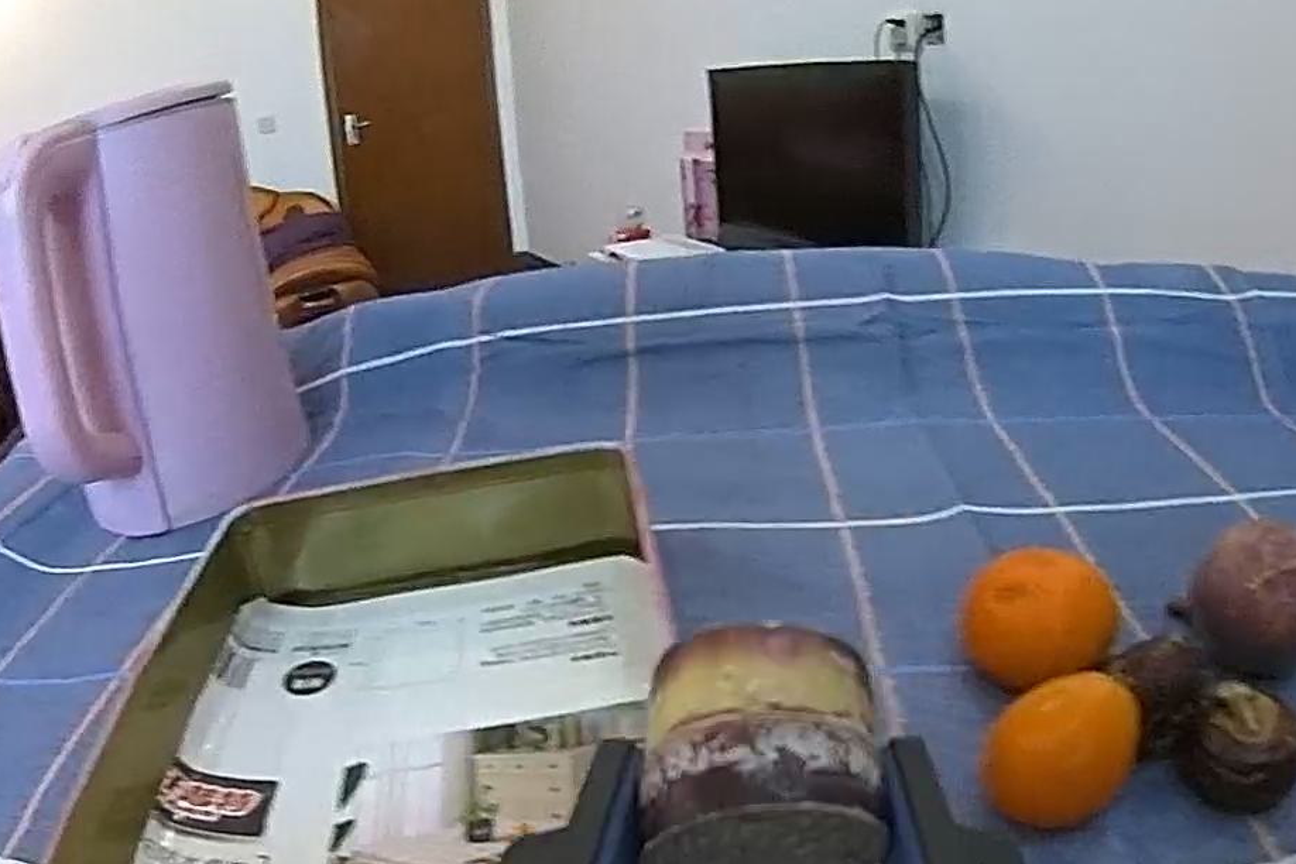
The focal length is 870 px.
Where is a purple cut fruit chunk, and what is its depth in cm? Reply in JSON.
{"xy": [760, 761], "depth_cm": 9.7}
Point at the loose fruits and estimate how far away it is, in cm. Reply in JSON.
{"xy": [1152, 693], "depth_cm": 19.8}
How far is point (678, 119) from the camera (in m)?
2.491
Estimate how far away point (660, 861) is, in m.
0.101
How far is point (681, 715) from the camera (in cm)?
10.5
